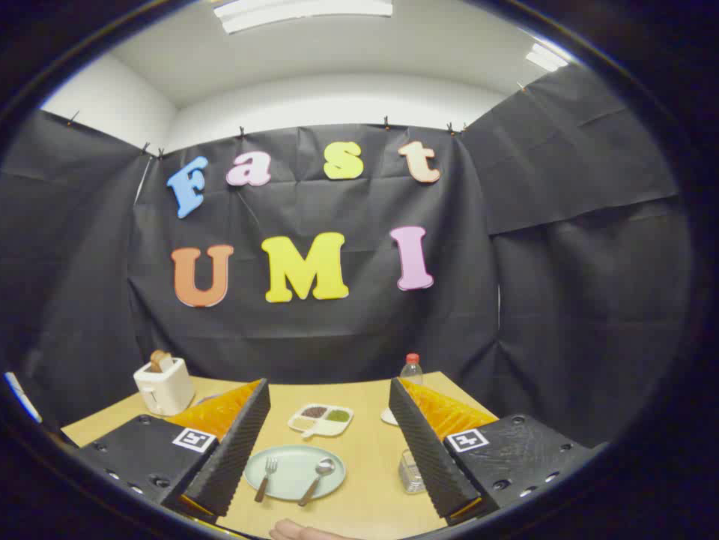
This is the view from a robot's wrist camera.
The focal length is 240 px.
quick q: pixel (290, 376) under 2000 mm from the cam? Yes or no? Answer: Yes.
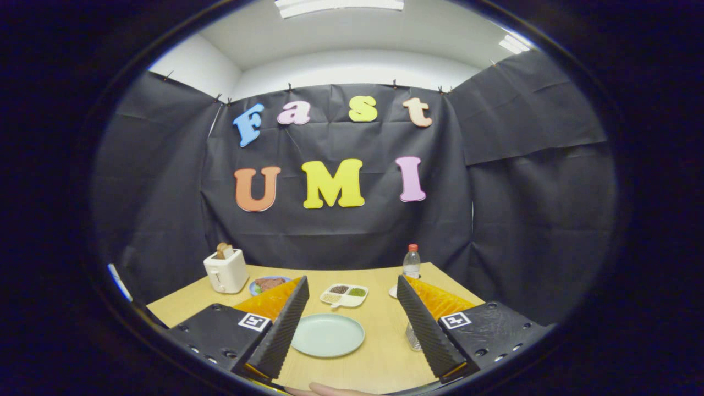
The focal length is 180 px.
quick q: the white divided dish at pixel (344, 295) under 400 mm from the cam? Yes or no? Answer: No.
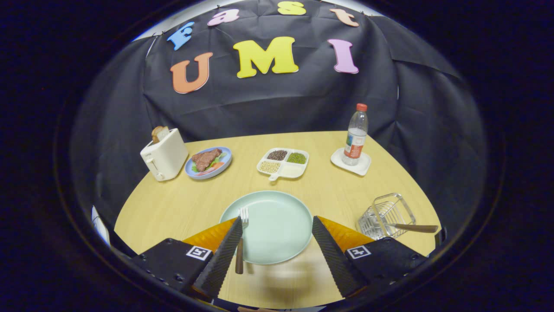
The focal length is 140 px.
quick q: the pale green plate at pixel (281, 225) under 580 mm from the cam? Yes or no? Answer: Yes.
